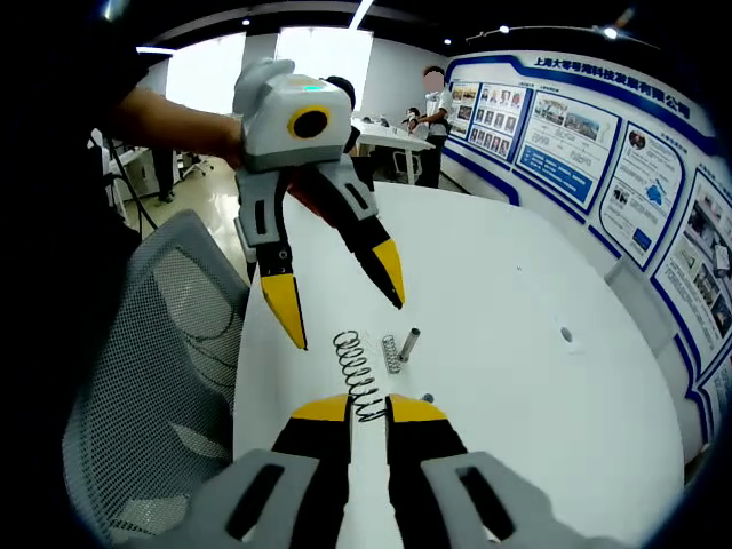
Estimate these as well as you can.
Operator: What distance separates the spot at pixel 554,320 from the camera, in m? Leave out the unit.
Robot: 0.410
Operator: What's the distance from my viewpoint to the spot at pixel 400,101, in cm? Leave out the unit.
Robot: 354.2
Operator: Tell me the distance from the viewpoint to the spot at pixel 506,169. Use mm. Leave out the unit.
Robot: 2448
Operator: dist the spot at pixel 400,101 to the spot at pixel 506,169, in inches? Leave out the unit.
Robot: 99.2
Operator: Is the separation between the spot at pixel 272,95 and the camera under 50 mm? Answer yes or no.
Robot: No.
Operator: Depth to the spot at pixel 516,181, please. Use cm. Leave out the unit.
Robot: 231.6
